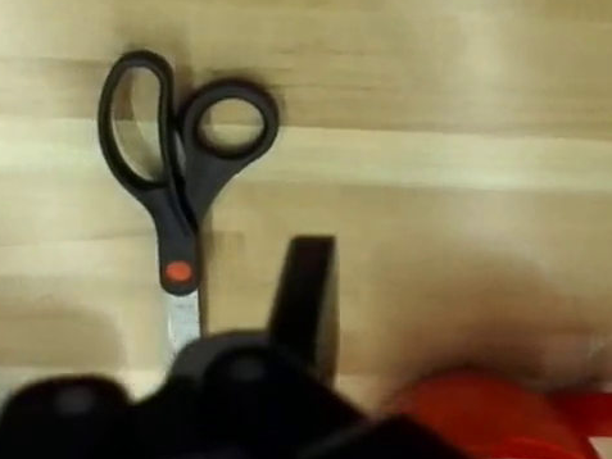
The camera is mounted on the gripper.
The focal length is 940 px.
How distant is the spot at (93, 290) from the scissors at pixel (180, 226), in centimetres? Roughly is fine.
6 cm
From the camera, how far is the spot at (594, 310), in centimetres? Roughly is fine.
44 cm
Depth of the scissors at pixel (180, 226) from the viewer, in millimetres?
414 mm
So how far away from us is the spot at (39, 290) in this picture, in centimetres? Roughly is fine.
45 cm
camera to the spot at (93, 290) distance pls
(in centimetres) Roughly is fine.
45 cm
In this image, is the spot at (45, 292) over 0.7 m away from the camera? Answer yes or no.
No
